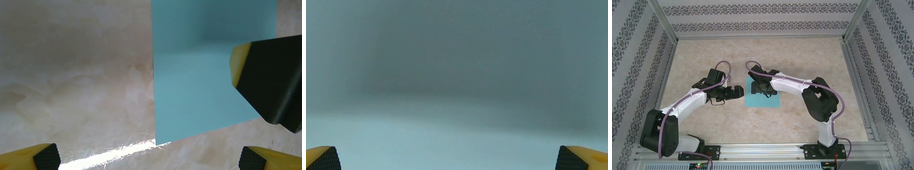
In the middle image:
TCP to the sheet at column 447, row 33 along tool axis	1.8 inches
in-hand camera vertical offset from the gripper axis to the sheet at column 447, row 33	up: 1.3 inches
